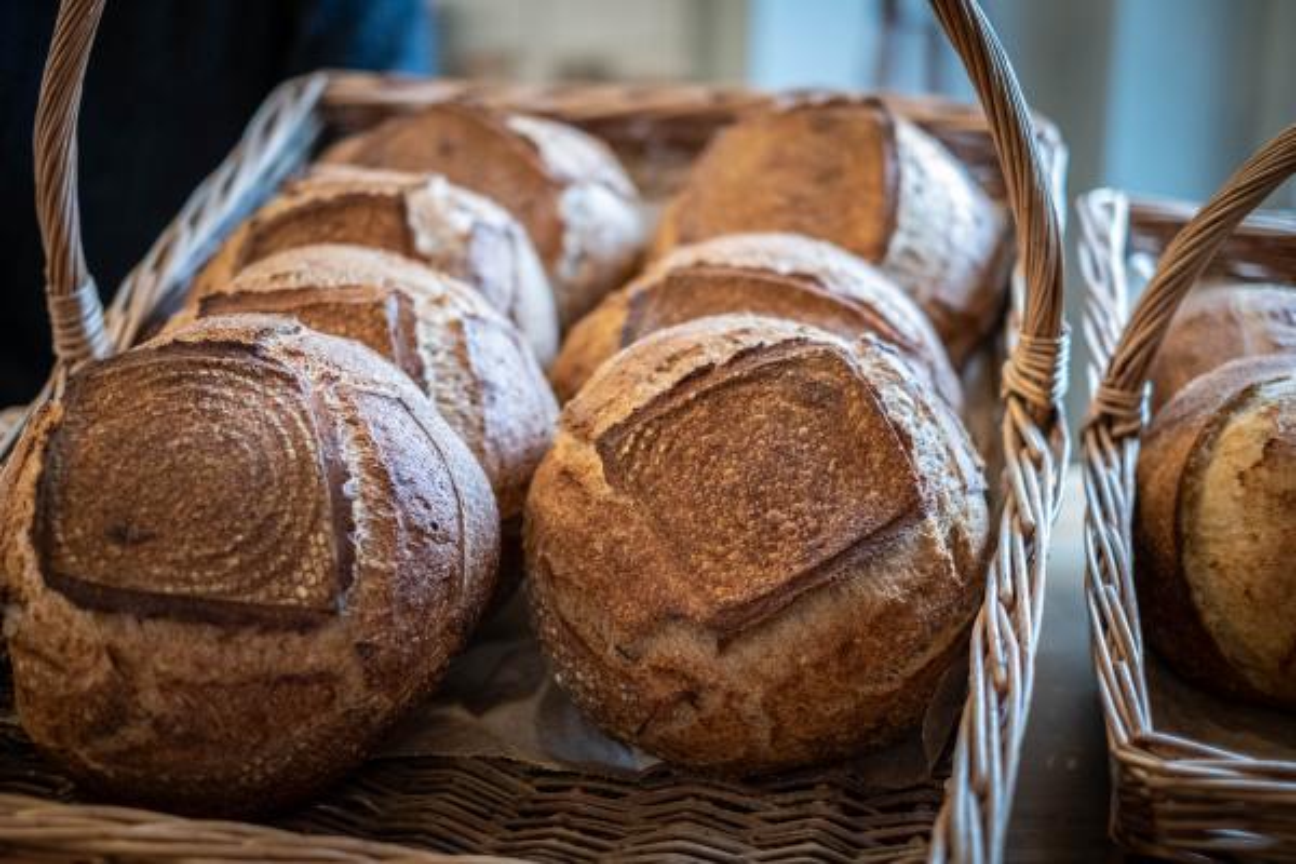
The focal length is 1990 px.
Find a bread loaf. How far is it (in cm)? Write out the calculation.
Pixel: (754, 545)
Endpoints: (543, 640), (970, 450)
Size in pixels = sqrt((970 - 543)**2 + (640 - 450)**2) = 467 px
Real size ~ 22.3 cm
Distance = focal length * real size / size in pixels = 1990 * 22.3 / 467 = 95.0 cm
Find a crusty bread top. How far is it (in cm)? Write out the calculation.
Pixel: (240, 480)
Endpoints: (37, 484), (478, 476)
Size in pixels = sqrt((478 - 37)**2 + (484 - 476)**2) = 441 px
Real size ~ 20.2 cm
Distance = focal length * real size / size in pixels = 1990 * 20.2 / 441 = 91.2 cm
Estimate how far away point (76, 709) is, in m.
0.902
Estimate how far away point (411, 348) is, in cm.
107.0
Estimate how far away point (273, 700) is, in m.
0.906
